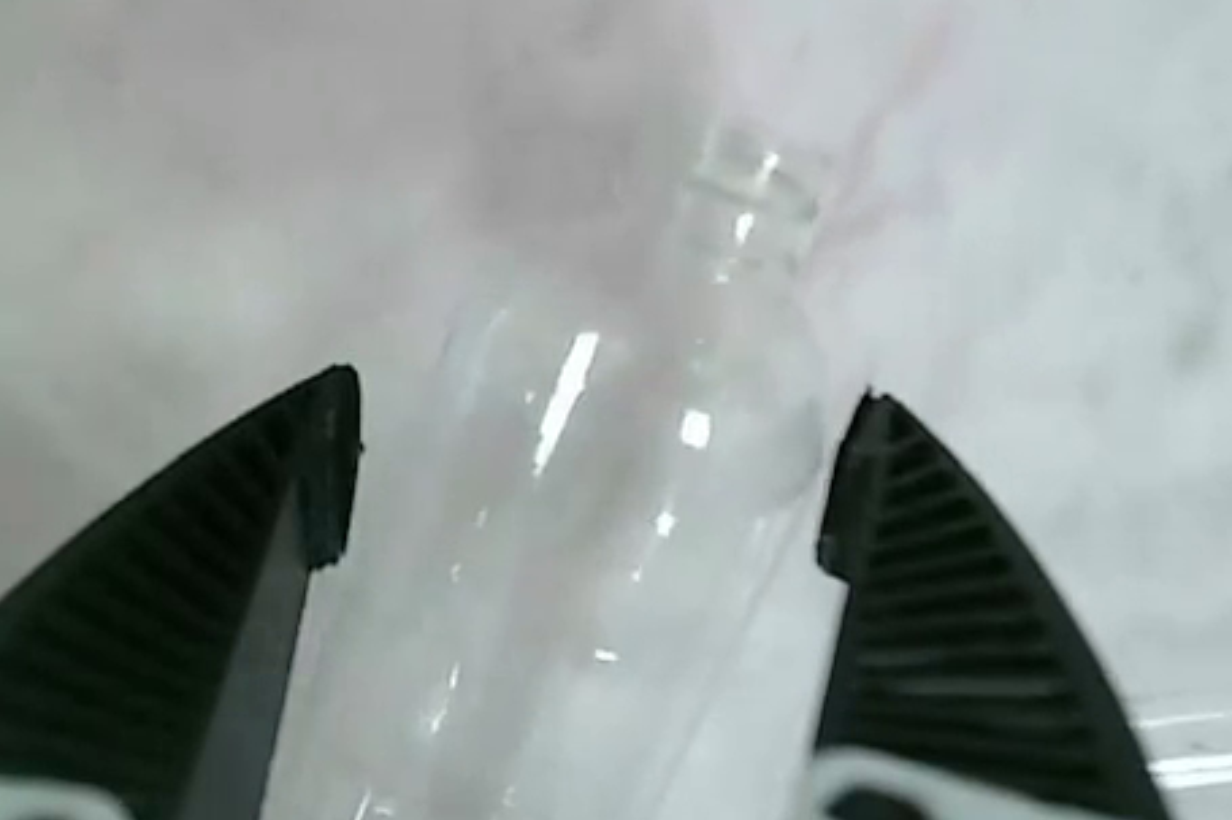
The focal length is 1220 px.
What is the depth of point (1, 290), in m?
0.157
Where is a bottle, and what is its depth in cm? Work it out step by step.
Pixel: (613, 472)
Edges: (414, 488), (747, 617)
Apparent size = √((747 − 414)² + (617 − 488)²) = 357 px
Actual size ≈ 4.6 cm
Depth = focal length × actual size / apparent size = 1220 × 4.6 / 357 = 15.7 cm
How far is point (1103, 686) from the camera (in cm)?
8.8
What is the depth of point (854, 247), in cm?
14.5
